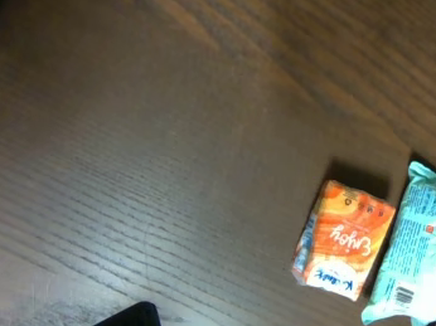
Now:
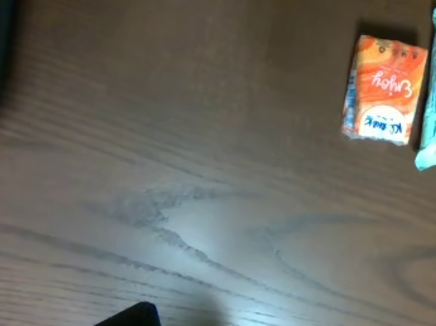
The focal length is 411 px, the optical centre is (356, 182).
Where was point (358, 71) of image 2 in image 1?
[319, 217]
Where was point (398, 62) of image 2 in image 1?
[362, 217]
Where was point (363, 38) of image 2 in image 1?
[331, 185]
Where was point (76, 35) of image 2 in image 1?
[14, 126]
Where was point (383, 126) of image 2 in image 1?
[334, 280]
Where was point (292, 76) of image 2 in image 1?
[250, 203]
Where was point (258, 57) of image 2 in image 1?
[217, 179]
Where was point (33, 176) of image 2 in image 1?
out of view
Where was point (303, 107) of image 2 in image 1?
[254, 237]
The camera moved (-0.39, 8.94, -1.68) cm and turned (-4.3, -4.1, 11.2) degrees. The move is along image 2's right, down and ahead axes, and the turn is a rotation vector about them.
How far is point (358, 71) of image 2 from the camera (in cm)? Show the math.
Same point in image 1: (319, 217)
Lens distortion: small
Corrected for the turn = (319, 217) rotated by (4.3, 4.1, -11.2) degrees = (353, 190)
Disparity in y = 190 - 71 = 119 px
Pixels from centre = 190 - 182 = 8 px
Depth = (focal length · move down - pixels from centre · move ahead) / disparity = (411 · 8.94 - 8 · (-1.68)) / 119 = (3674.34 - (-13.44)) / 119 = 3687.78 / 119 = 31.0 cm
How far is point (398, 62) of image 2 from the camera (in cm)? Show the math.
Same point in image 1: (362, 217)
Lens distortion: small
Corrected for the turn = (362, 217) rotated by (4.3, 4.1, -11.2) degrees = (395, 182)
Disparity in y = 182 - 62 = 120 px
Pixels from centre = 182 - 182 = 0 px
Depth = (focal length · move down - pixels from centre · move ahead) / disparity = (411 · 8.94 - 0 · (-1.68)) / 120 = (3674.34 - 0) / 120 = 3674.34 / 120 = 30.6 cm
